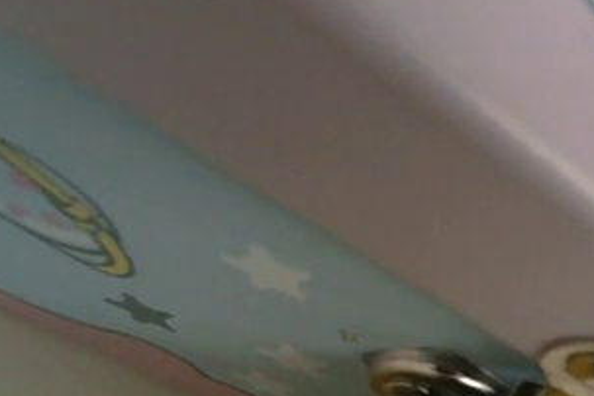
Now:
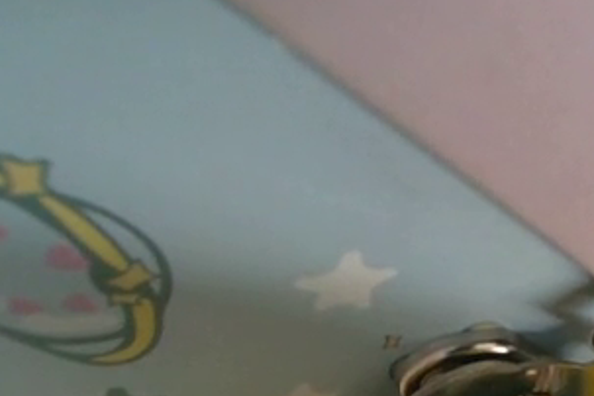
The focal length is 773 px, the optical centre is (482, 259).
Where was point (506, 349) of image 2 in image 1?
moved
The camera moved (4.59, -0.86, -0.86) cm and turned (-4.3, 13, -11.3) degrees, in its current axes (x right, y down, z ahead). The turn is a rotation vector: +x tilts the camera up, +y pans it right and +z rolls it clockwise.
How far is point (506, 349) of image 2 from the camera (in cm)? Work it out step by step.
Same point in image 1: it moved, so can't triangulate
Estimated depth ≈ 6.9 cm
